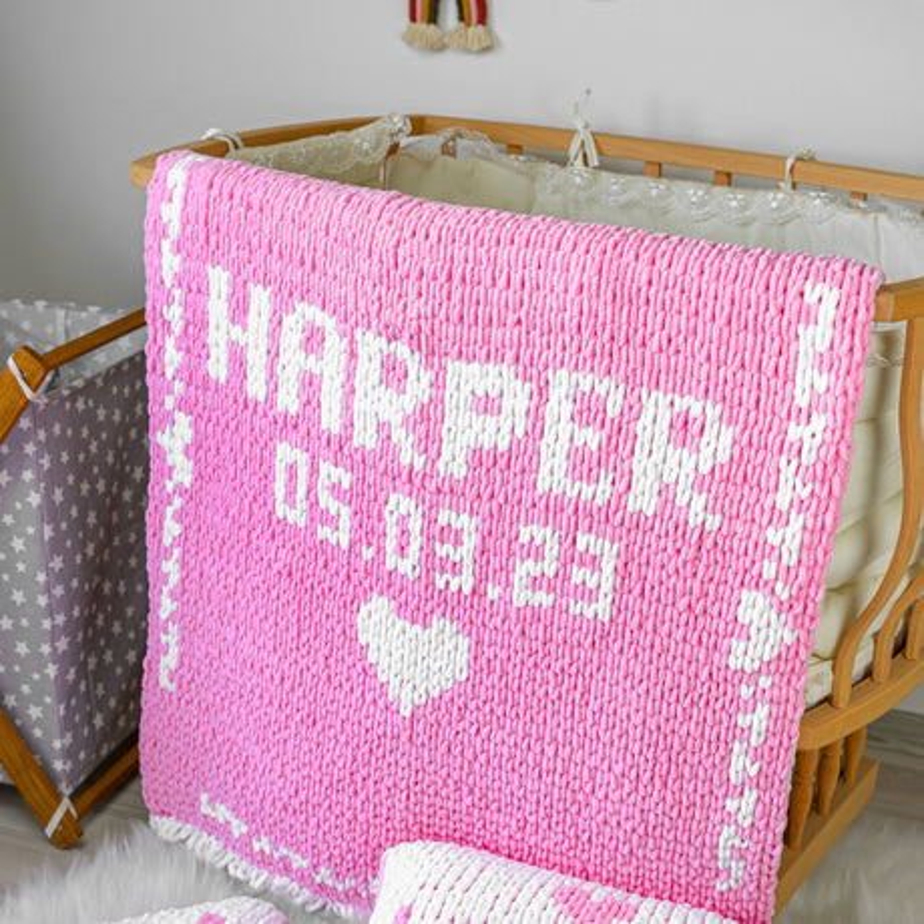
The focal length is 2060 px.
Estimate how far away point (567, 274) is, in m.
2.279
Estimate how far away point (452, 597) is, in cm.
245.0
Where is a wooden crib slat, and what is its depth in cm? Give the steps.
Location: (802, 796)
Opposite edges: (792, 848), (810, 752)
Span in the image = sqrt((810 - 792)^2 + (848 - 752)^2) = 98 px
Actual span: about 12.0 cm
Depth = focal length * actual span / span in the image = 2060 * 12.0 / 98 = 252.2 cm
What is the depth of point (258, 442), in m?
2.513
